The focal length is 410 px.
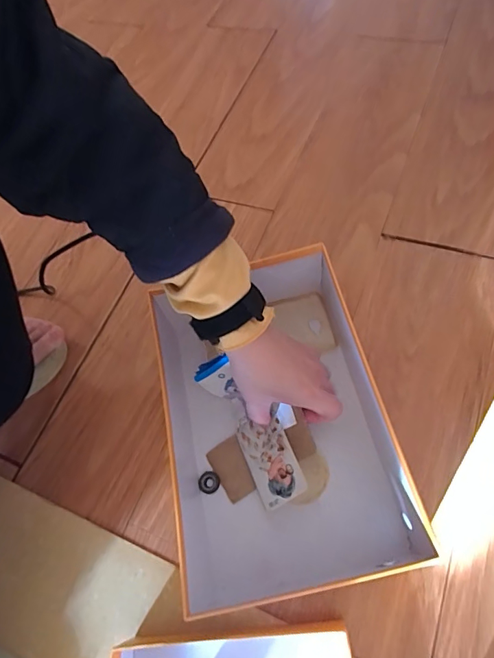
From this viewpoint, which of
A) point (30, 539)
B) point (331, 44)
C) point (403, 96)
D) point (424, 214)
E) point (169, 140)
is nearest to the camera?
point (169, 140)

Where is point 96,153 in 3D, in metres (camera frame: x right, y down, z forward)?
(-0.087, -0.101, 0.238)

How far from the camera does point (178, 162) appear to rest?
275 mm

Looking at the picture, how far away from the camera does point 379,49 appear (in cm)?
67.4

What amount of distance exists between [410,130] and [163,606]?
64.1 centimetres

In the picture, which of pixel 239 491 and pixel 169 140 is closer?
pixel 169 140

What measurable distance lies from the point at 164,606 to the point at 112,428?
182 millimetres

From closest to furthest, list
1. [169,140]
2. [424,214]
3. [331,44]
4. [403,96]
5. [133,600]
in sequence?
1. [169,140]
2. [133,600]
3. [424,214]
4. [403,96]
5. [331,44]

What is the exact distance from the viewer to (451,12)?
0.664 metres

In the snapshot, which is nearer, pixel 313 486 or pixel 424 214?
pixel 313 486

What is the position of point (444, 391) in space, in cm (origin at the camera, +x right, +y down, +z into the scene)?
(19.8, 6.3, 41.3)

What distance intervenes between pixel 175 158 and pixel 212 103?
48.1 centimetres

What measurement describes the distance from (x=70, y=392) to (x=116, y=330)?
3.65 inches

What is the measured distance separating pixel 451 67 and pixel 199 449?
63.9cm

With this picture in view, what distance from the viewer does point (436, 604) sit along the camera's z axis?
34.6 cm

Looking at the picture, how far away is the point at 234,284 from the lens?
303 mm

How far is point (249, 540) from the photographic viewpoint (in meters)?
0.381

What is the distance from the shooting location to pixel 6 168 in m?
0.233

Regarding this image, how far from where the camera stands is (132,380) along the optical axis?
483mm

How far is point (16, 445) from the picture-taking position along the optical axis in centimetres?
46.8

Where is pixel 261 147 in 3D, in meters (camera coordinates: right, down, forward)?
(0.021, -0.274, 0.621)

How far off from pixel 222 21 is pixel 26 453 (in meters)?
0.822

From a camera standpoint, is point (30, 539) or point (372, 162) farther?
point (372, 162)
